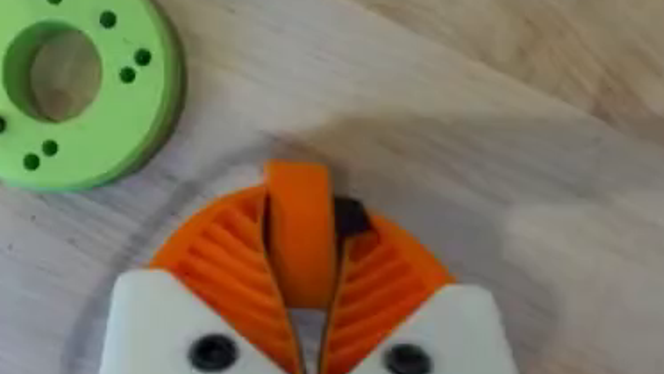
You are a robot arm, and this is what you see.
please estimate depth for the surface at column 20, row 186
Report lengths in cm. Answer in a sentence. From where the picture was taken, the surface at column 20, row 186 is about 23.9 centimetres away.
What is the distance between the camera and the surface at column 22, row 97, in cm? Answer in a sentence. The range from the camera to the surface at column 22, row 97 is 24.4 centimetres.
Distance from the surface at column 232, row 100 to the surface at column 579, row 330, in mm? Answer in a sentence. The distance of the surface at column 579, row 330 from the surface at column 232, row 100 is about 165 millimetres.
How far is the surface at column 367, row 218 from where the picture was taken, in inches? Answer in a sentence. Measured from the camera, the surface at column 367, row 218 is 7.3 inches away.
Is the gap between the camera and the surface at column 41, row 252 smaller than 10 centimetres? No
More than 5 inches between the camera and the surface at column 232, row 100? Yes
